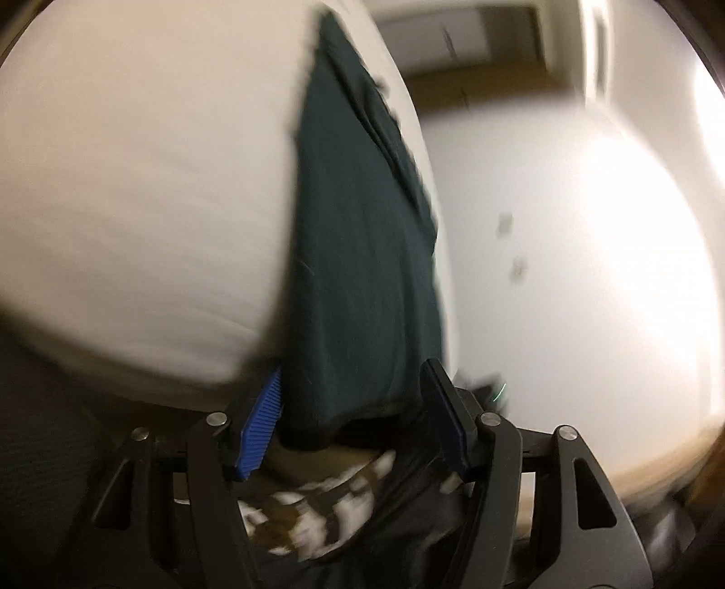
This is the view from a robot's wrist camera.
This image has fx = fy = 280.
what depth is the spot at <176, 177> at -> Roughly 3.4 in from the viewpoint.
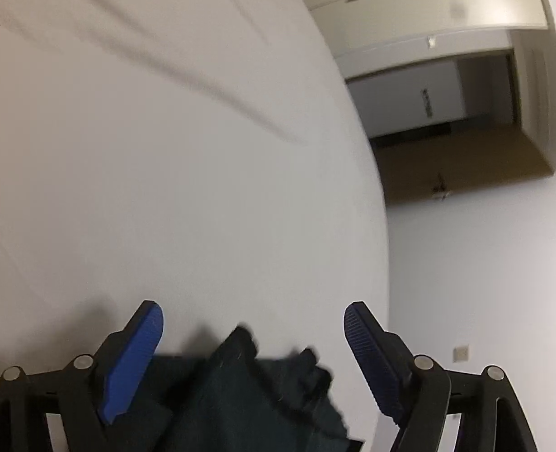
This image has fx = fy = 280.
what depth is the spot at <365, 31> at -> Roughly 60.3 in from the viewpoint.
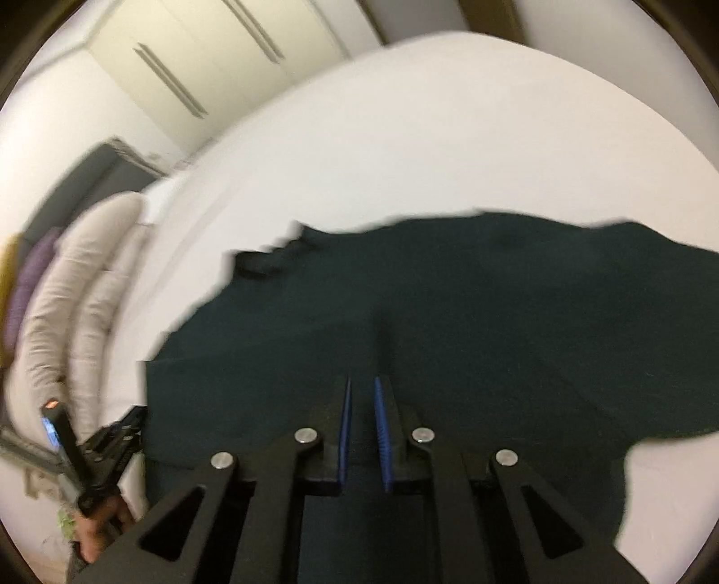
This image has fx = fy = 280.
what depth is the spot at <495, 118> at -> Roughly 7.5 in from the viewpoint.
